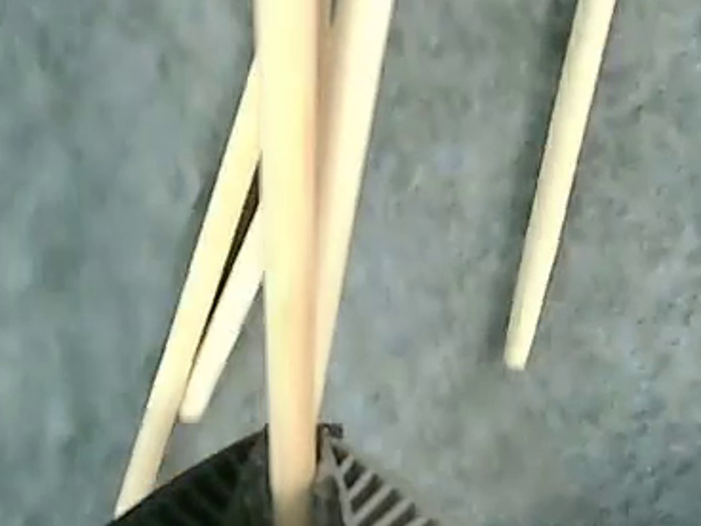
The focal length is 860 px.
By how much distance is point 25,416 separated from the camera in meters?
0.169

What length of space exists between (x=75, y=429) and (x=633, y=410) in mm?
115

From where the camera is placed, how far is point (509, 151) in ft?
0.501

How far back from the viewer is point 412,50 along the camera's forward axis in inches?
5.64

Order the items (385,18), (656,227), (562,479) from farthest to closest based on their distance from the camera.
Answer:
(562,479) > (656,227) > (385,18)

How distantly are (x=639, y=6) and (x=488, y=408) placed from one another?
3.20 inches

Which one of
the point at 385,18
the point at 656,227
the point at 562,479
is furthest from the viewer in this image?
the point at 562,479

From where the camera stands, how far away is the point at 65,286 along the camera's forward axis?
15.7 cm

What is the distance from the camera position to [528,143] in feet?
0.500

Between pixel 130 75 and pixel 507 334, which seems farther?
pixel 507 334

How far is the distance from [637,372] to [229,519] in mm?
102

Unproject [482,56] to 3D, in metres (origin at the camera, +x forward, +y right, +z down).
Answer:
(0.145, 0.022, -0.034)

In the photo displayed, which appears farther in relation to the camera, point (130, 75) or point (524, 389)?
point (524, 389)

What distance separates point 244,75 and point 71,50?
0.028 m

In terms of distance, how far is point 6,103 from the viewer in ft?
0.462

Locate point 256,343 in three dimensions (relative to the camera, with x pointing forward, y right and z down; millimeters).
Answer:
(165, -18, 16)

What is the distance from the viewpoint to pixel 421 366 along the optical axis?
17.1 cm

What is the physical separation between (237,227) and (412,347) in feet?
0.142

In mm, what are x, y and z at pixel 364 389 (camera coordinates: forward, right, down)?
(173, 3, 26)

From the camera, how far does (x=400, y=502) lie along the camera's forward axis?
0.105 m

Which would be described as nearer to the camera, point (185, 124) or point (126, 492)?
point (185, 124)

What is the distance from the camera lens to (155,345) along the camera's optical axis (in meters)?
0.164

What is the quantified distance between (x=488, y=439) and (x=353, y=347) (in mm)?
38
